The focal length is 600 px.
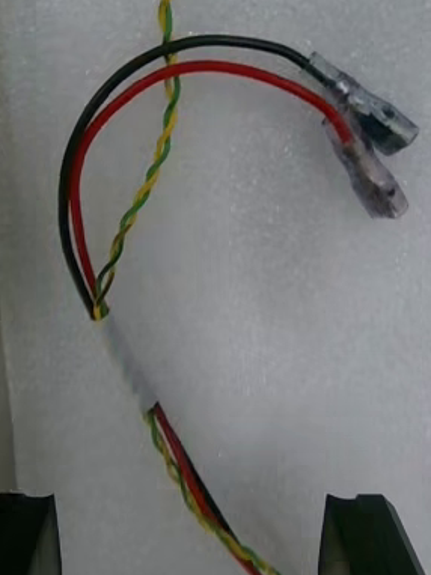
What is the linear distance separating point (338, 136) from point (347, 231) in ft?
0.074

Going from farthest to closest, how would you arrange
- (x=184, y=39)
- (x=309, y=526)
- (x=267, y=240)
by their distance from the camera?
1. (x=309, y=526)
2. (x=267, y=240)
3. (x=184, y=39)

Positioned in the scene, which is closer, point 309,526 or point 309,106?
point 309,106

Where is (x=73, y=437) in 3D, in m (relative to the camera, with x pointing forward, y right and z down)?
(0.142, -0.033, 0.035)

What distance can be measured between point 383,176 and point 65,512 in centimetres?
11.1

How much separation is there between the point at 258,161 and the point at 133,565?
0.360 ft

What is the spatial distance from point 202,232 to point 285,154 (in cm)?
2.2

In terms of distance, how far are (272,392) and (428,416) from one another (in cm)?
3.5

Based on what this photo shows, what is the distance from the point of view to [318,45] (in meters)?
0.102

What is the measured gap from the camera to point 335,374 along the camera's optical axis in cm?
13.1

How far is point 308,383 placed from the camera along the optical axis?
0.435 ft

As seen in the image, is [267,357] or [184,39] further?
[267,357]

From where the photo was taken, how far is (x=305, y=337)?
0.128 metres

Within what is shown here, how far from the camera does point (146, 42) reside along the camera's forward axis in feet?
0.335

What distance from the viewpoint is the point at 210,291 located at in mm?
124

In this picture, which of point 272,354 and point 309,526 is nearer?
point 272,354

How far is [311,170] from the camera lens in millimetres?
112

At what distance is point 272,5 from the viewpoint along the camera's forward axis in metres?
0.099

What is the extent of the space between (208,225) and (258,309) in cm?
2.1

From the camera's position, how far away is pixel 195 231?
11.8 centimetres

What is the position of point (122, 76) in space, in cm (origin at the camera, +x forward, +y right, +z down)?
(10.0, -1.6, -3.7)

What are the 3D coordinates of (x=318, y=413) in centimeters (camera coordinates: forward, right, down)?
(13.6, 2.3, 2.8)

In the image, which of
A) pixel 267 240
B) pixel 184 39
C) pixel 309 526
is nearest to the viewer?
pixel 184 39
